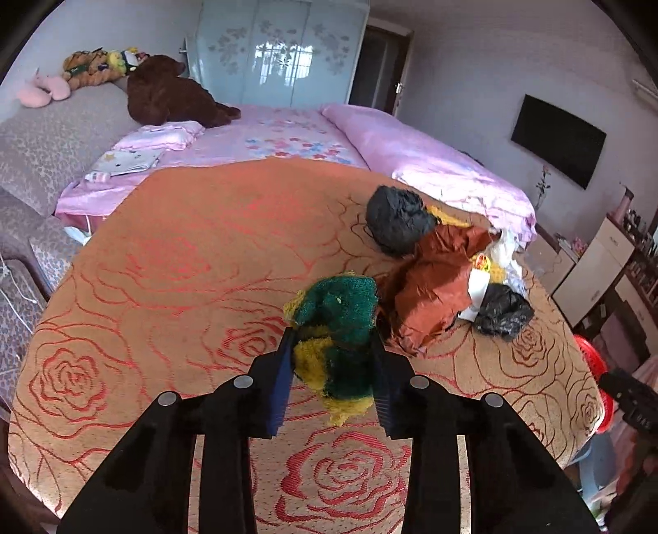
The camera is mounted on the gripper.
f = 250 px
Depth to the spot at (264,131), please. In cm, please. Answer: ~109 cm
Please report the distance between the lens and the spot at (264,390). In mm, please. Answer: ~71 mm
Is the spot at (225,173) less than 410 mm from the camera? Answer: yes
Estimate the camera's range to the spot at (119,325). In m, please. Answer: ~0.13 m
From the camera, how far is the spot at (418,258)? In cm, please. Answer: ~17 cm
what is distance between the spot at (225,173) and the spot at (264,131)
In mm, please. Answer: ~963 mm
